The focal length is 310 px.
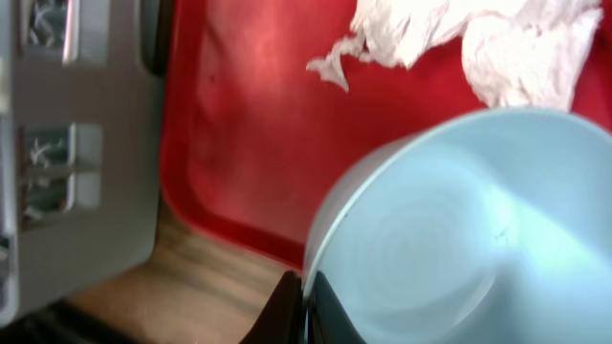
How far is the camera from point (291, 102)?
20.7 cm

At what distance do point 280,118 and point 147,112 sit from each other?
99 millimetres

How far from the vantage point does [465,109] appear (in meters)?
0.175

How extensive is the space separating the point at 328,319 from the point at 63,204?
19.8 centimetres

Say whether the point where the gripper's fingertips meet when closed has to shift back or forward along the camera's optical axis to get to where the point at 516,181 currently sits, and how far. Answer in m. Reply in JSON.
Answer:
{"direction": "forward", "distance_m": 0.018}

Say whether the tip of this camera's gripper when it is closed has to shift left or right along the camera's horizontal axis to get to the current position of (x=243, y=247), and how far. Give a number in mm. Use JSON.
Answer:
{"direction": "left", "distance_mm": 42}

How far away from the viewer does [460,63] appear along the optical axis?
171 mm

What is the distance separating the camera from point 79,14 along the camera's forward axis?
16.7 cm

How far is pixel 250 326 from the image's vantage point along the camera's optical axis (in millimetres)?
252

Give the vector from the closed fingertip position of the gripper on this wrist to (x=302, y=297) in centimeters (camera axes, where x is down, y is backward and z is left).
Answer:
(-0.2, 1.5, 0.0)

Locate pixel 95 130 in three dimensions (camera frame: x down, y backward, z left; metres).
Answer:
(-0.025, -0.193, 0.130)

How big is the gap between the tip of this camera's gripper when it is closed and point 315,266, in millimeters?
12

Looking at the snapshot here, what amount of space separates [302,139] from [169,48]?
0.391 feet

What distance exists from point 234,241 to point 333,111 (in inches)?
4.51

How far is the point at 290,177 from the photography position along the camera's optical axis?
215 millimetres

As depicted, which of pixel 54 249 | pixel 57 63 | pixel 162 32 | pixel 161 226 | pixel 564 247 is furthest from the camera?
pixel 161 226

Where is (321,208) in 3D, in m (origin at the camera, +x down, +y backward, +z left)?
(0.025, -0.203, -0.012)

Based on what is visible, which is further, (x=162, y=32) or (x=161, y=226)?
(x=161, y=226)

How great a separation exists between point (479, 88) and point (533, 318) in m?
0.109

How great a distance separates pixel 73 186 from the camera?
7.51 inches

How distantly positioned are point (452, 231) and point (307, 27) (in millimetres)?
147

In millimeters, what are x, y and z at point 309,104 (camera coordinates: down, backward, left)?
(-43, -203, -4)

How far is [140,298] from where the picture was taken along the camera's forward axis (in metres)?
0.288

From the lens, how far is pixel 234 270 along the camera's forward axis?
248mm

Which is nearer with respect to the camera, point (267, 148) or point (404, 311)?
point (404, 311)

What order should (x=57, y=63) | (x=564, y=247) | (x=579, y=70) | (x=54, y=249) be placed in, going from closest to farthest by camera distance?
(x=564, y=247) < (x=579, y=70) < (x=57, y=63) < (x=54, y=249)
